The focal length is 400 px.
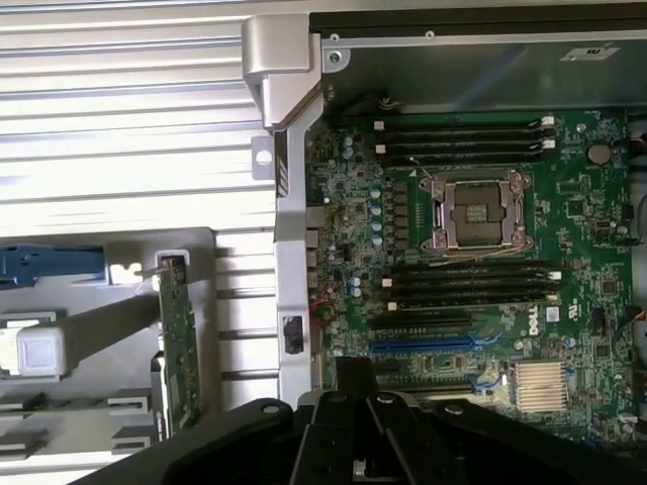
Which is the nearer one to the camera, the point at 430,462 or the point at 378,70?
the point at 430,462

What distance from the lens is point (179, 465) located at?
8.2cm

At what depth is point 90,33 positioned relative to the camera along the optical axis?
37.4 cm

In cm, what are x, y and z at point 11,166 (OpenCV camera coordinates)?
(-29.9, -7.7, 37.7)

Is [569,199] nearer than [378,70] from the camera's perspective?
No

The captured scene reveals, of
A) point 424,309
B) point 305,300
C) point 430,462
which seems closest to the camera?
point 430,462

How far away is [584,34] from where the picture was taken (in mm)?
221

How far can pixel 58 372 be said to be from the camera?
23.6cm

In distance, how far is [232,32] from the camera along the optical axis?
0.374 m

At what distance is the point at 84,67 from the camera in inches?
14.77

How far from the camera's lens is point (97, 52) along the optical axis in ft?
1.229

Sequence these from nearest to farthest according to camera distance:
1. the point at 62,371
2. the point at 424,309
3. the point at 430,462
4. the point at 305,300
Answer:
the point at 430,462 → the point at 305,300 → the point at 62,371 → the point at 424,309

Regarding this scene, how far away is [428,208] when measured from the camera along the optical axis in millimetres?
357

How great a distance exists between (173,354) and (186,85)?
24.6 centimetres

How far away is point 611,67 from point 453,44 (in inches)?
5.60

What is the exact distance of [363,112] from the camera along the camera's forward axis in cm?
34.1

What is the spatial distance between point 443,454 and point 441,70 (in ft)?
0.788

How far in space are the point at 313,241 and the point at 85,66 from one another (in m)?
0.279

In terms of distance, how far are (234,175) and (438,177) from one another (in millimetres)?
188

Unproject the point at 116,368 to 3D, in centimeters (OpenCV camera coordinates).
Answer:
(-19.5, 11.5, 37.3)

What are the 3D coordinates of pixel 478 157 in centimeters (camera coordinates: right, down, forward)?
(13.8, -8.0, 35.6)

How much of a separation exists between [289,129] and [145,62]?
24.1 cm

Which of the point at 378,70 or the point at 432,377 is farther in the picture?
the point at 432,377
